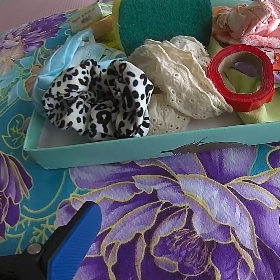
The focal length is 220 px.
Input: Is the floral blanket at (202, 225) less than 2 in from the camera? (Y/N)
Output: N
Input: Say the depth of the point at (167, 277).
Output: approximately 4.4 in
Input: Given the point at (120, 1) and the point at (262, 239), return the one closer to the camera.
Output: the point at (262, 239)
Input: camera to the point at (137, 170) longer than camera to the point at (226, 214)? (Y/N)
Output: Y
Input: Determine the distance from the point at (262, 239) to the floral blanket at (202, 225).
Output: approximately 1.7 in
